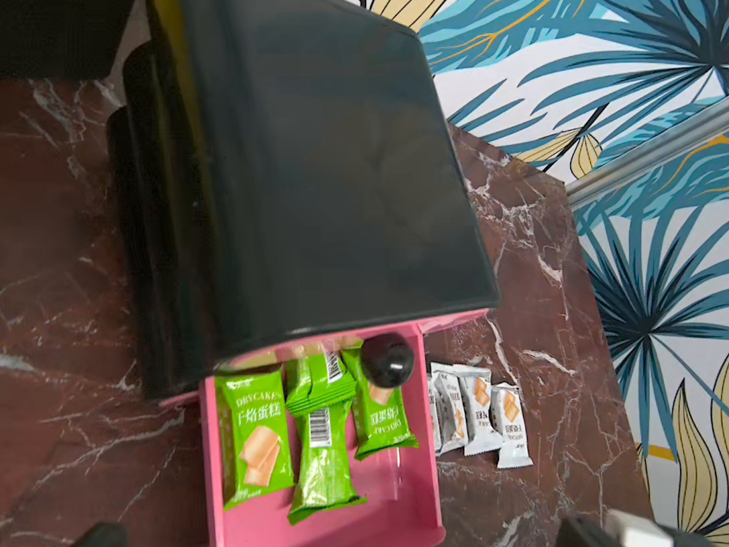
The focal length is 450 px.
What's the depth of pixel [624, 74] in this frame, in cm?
It's roughly 66.1 centimetres from the lens.
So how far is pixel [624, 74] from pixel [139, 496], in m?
Approximately 0.749 metres.
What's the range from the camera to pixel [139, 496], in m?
It's about 0.285 metres away.
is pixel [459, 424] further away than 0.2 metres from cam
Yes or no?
yes
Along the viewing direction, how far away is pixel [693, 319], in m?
Pixel [693, 319] sits about 0.738 metres away.
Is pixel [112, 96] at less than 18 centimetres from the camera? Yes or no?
no
